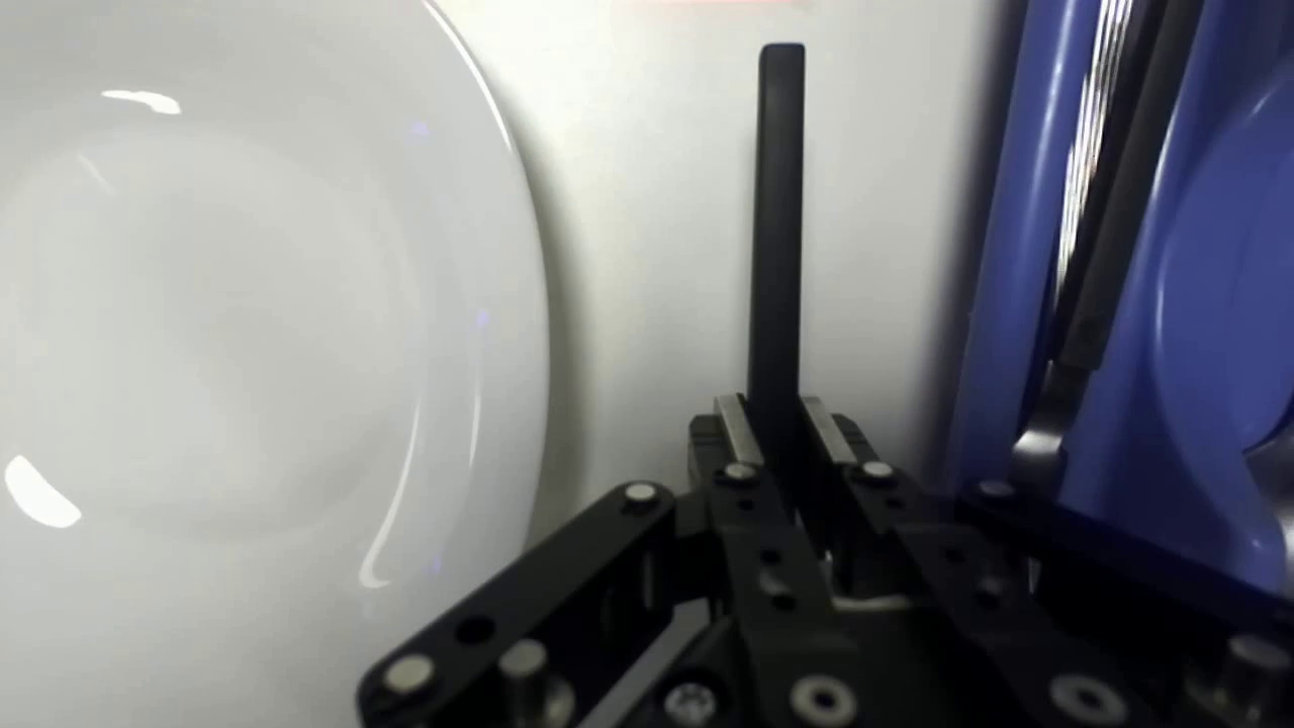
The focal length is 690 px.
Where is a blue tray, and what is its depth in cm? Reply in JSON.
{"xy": [1020, 233], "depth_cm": 14.7}
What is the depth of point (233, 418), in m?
0.202
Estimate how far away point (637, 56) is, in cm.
18.5
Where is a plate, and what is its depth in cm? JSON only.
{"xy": [233, 335], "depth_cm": 19.8}
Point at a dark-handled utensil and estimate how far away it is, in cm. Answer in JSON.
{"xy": [779, 222], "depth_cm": 16.5}
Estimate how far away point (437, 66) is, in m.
0.165
